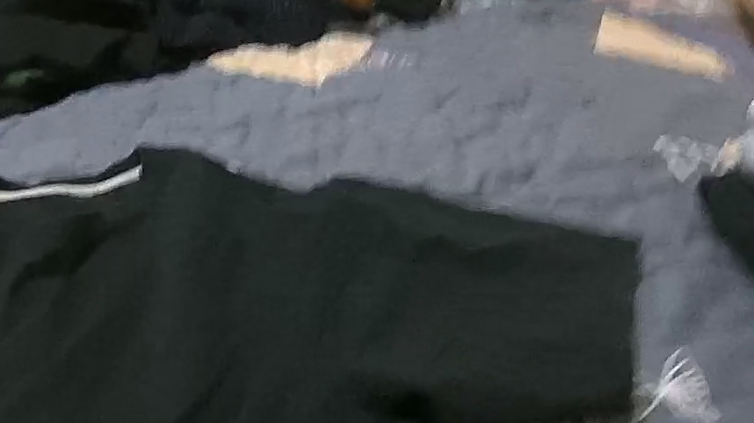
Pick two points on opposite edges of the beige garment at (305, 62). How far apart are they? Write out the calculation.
Real size ~ 17.1 cm
Endpoints: (229, 73), (367, 54)
Size in the image = sqrt((367 - 229)**2 + (73 - 54)**2) = 139 px
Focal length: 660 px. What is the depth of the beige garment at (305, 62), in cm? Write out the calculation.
Distance from the camera = focal length * real size / size in the image = 660 * 17.1 / 139 = 81.2 cm
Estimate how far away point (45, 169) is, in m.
0.547
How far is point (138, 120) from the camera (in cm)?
63.2
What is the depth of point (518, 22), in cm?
88.8
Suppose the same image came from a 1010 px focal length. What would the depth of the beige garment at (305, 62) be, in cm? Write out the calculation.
Distance from the camera = focal length * real size / size in the image = 1010 * 17.1 / 139 = 124.3 cm
